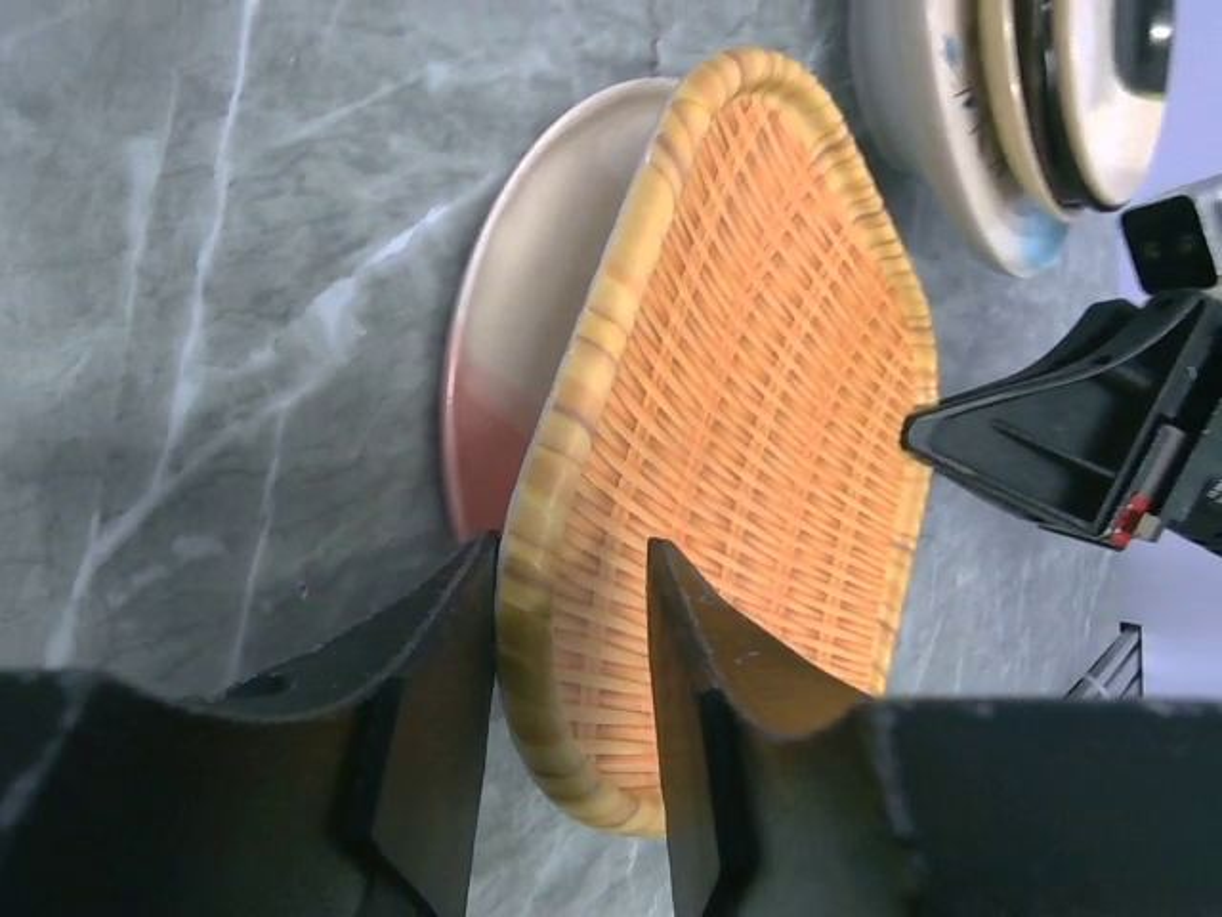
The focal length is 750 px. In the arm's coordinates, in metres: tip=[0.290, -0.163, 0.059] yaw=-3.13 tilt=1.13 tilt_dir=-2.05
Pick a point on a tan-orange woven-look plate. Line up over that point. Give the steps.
Tan-orange woven-look plate: pixel (749, 363)
Going straight down, the gripper lands at: (547, 549)
Error right in the image ≈ 0.090 m
Error up in the image ≈ 0.052 m
Image right, in the arm's axes = (cos(yaw), sin(yaw)) = (cos(-3.13), sin(-3.13)) = (-1.000, -0.012)
Image up, in the arm's axes = (-sin(yaw), cos(yaw)) = (0.012, -1.000)
Move = error right × image right + error up × image up = 0.090 × (-1.000, -0.012) + 0.052 × (0.012, -1.000) = (-0.089, -0.053) m
New position = tip + move = (0.290, -0.163) + (-0.089, -0.053) = (0.201, -0.216) m
Distance to move = √((-0.089)² + (-0.053)²) = 0.104 m
Lined up before moving (within 0.02 m)? 0.104 ≥ 0.02, so no
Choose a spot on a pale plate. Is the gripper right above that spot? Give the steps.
Pale plate: pixel (531, 266)
Going straight down, the gripper lands at: (547, 549)
Error right in the image ≈ 0.018 m, ignoring height (the point only appears left of the landing spot because of the viewpoint)
Error up in the image ≈ 0.069 m
Image right, in the arm's axes = (cos(yaw), sin(yaw)) = (cos(-3.13), sin(-3.13)) = (-1.000, -0.012)
Image up, in the arm's axes = (-sin(yaw), cos(yaw)) = (0.012, -1.000)
Move = error right × image right + error up × image up = 0.018 × (-1.000, -0.012) + 0.069 × (0.012, -1.000) = (-0.017, -0.069) m
New position = tip + move = (0.290, -0.163) + (-0.017, -0.069) = (0.273, -0.232) m
Distance to move = √((-0.017)² + (-0.069)²) = 0.071 m
Lined up (within 0.02 m)? 0.071 ≥ 0.02, so no
